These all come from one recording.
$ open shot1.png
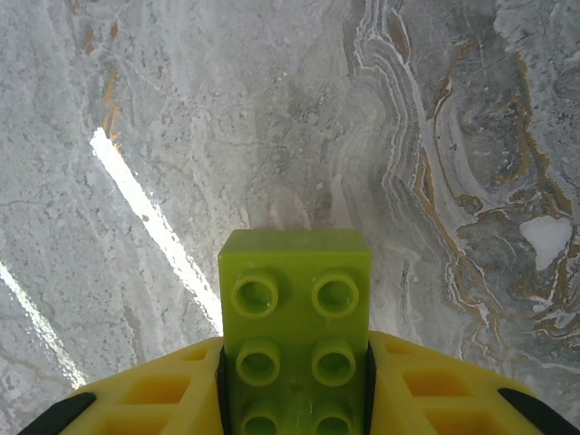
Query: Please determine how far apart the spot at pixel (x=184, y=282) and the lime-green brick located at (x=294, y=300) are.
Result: 7.9 centimetres
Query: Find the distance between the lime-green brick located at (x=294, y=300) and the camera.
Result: 7.6 centimetres
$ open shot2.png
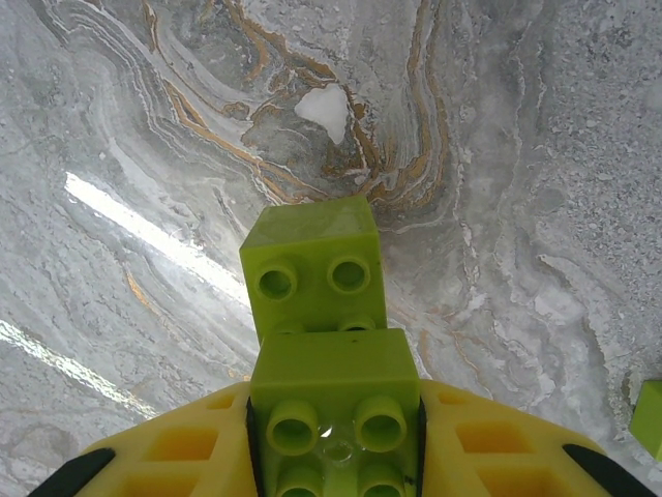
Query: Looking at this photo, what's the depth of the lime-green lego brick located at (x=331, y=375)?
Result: 7.7 centimetres
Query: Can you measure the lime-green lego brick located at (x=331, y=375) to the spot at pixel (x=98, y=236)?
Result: 13.8 centimetres
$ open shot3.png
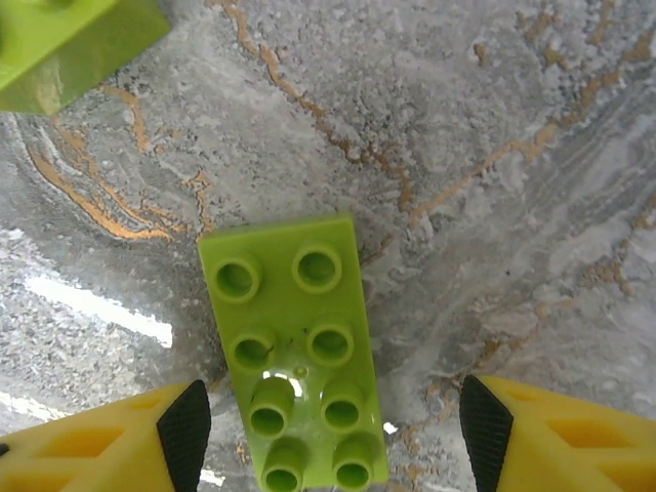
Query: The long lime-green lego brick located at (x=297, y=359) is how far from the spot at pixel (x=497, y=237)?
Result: 5.0 centimetres
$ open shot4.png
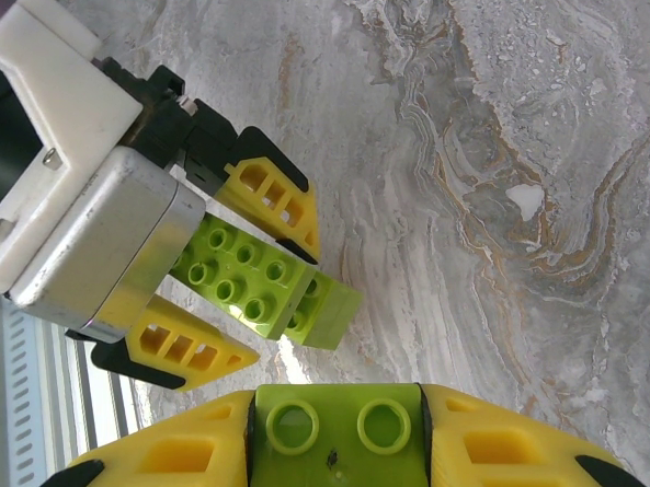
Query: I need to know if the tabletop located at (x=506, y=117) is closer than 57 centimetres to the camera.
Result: Yes
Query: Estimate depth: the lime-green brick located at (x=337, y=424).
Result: 7.8 centimetres
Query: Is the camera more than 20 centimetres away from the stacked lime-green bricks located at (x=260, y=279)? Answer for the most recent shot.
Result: No
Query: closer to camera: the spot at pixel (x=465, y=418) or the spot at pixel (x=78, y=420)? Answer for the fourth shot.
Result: The spot at pixel (x=465, y=418)
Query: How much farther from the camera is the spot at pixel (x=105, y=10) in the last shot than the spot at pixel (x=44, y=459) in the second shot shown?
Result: 26.3 centimetres
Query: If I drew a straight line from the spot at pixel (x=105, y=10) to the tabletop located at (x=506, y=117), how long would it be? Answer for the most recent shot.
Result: 45.1 centimetres
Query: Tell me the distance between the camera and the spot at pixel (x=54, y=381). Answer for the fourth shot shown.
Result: 34.2 centimetres
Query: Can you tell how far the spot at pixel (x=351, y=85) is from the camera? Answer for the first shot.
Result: 12.3 centimetres
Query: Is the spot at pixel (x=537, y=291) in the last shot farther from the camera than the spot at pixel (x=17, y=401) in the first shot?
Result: Yes
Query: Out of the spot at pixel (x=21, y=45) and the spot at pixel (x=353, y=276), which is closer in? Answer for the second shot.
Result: The spot at pixel (x=353, y=276)
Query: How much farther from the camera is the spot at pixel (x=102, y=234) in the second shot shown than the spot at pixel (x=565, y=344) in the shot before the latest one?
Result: 7.7 centimetres
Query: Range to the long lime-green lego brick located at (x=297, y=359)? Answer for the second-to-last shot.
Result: 8.4 centimetres
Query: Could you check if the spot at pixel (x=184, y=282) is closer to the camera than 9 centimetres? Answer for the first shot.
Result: No
